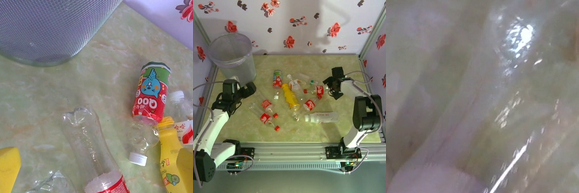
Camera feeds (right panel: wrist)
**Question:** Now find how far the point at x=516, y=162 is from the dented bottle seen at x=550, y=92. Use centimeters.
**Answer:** 4.0 cm

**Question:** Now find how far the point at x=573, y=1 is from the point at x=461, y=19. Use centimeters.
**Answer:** 5.6 cm

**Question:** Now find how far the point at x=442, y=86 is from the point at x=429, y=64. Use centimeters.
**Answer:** 1.4 cm

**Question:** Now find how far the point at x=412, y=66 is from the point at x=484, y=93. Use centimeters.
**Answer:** 4.6 cm

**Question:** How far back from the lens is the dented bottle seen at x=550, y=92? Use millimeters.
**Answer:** 138 mm

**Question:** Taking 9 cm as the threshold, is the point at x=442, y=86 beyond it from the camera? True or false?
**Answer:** True

